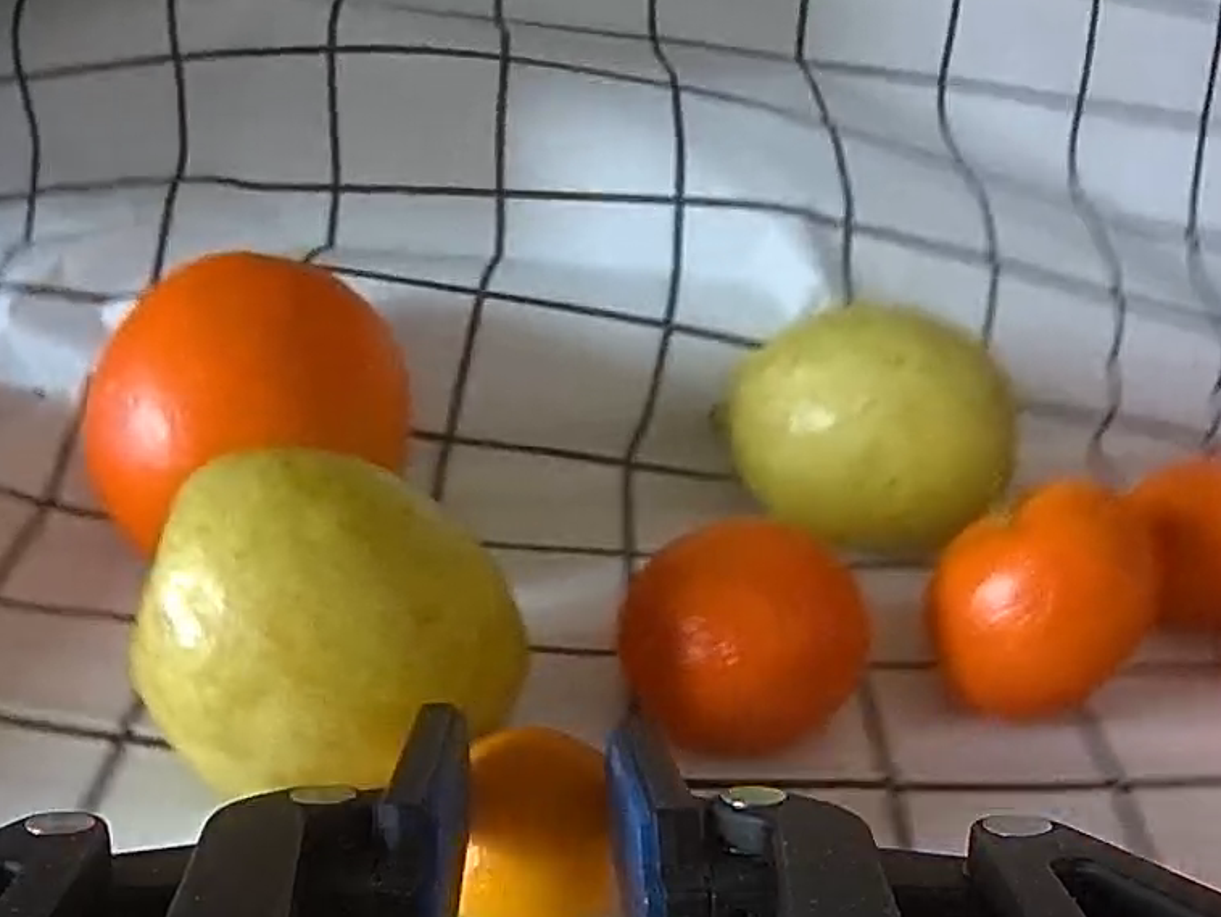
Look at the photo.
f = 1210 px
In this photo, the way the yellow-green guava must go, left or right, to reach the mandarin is right.
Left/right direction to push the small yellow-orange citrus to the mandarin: right.
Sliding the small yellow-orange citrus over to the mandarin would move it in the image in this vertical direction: up.
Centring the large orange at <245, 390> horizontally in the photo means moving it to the right.
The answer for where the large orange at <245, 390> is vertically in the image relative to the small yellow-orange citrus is up.
